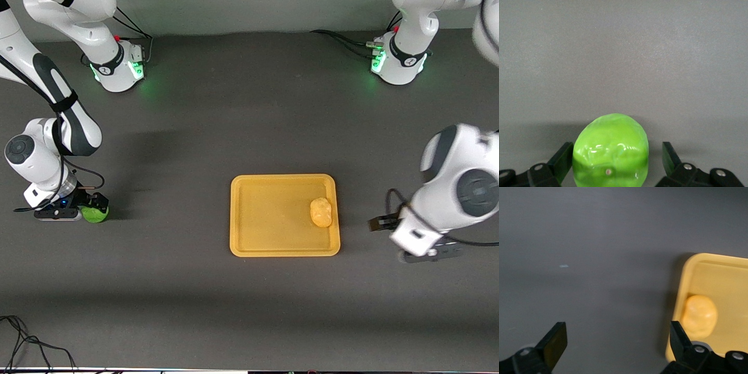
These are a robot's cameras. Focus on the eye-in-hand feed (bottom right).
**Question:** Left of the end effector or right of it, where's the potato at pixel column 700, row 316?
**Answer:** Right.

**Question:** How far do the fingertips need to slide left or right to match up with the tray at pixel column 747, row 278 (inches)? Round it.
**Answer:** I'd say 10 in right.

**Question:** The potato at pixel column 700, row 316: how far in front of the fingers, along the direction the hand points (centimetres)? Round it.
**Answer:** 18 cm forward.

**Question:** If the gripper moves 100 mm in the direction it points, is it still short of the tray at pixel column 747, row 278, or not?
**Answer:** Yep

